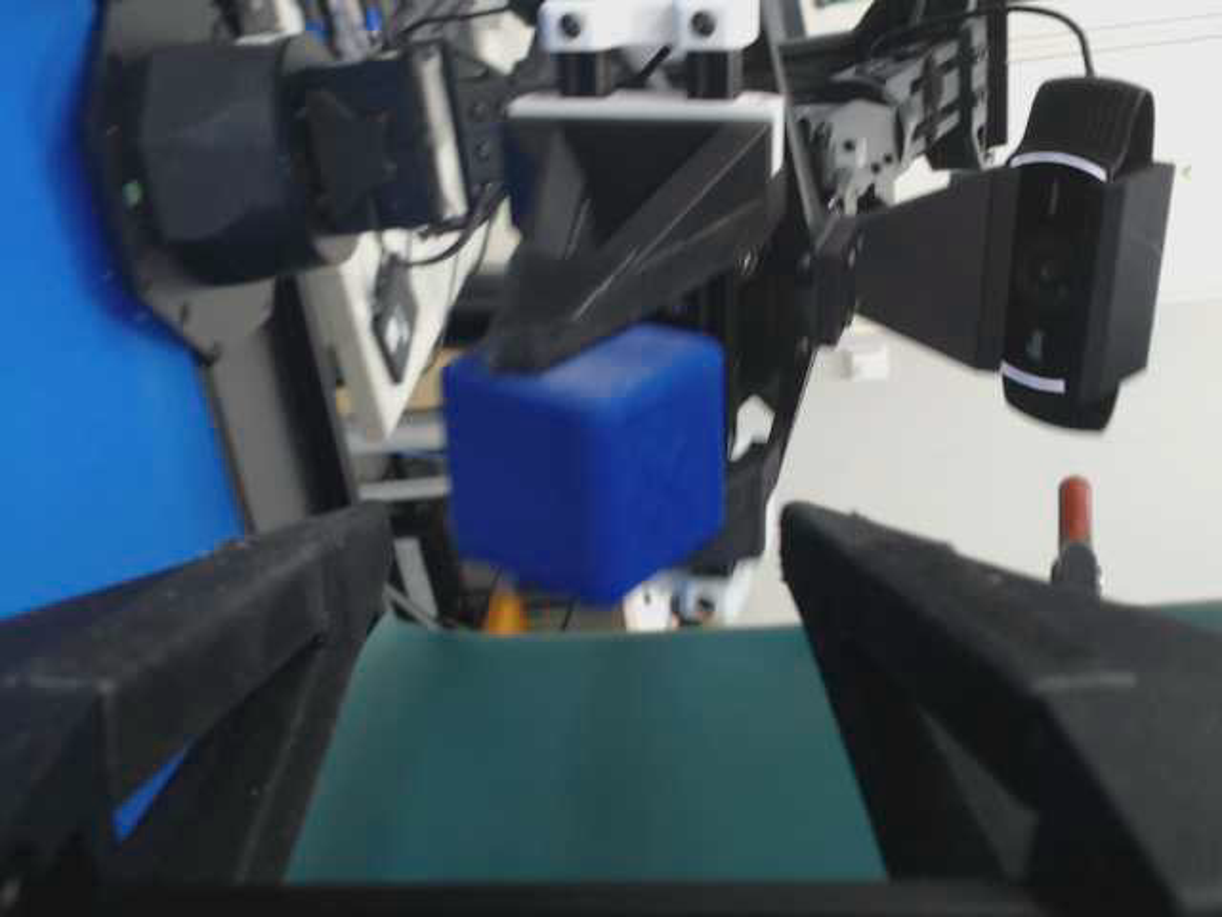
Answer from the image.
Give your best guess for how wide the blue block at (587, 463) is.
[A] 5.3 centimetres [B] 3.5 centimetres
[A] 5.3 centimetres
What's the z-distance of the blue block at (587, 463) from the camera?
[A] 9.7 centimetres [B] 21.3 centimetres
[B] 21.3 centimetres
